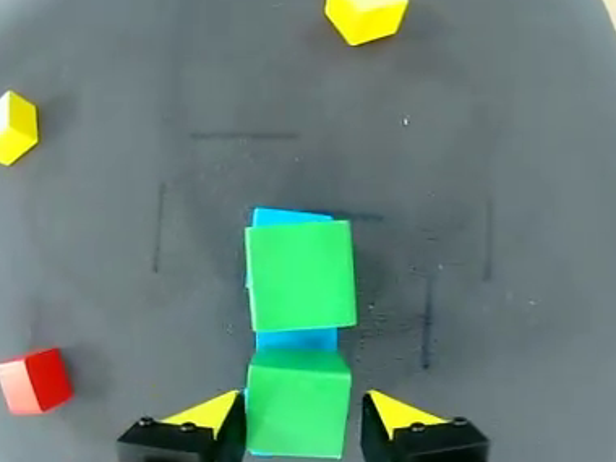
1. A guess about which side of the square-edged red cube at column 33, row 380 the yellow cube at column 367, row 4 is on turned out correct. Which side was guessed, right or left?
Right
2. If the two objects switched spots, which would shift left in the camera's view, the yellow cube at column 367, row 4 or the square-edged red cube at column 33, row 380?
The yellow cube
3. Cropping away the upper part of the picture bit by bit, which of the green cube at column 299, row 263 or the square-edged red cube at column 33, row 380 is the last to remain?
The square-edged red cube
